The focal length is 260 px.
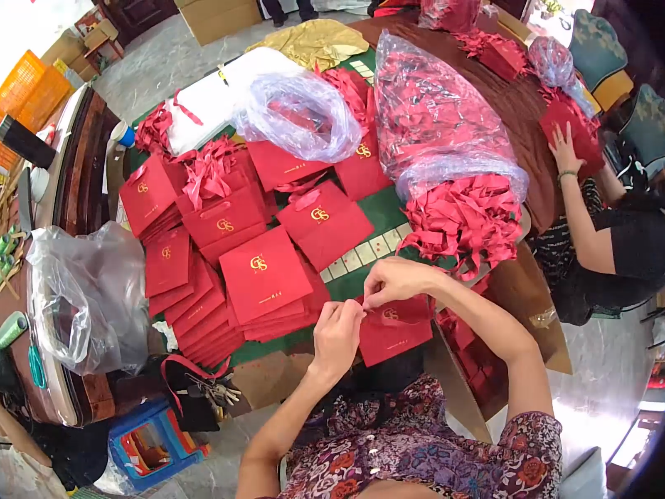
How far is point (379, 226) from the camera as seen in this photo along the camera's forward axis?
507mm

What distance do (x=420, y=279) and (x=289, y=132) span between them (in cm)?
32.8

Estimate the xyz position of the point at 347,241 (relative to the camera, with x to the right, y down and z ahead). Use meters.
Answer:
(0.029, -0.016, 0.496)

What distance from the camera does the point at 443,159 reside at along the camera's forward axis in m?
0.407

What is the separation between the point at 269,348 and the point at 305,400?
0.150 m

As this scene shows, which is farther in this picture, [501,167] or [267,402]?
[267,402]

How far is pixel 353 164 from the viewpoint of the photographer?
1.644 ft

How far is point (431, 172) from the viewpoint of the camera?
40.2 cm

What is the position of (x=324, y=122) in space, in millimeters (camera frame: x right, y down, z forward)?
(-11, -258, 478)

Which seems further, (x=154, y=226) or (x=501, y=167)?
(x=154, y=226)

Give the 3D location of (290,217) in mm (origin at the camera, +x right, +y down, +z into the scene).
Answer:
(-80, -62, 484)

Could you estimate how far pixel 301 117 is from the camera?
454 millimetres

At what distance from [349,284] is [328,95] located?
364 millimetres

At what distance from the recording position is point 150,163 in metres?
0.438

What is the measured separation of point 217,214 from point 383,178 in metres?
0.338

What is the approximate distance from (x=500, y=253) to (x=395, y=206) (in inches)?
9.92

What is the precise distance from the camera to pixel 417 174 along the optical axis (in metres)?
0.418

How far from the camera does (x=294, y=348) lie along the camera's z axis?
470 millimetres

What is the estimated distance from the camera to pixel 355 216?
0.507 m

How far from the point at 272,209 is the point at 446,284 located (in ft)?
1.208
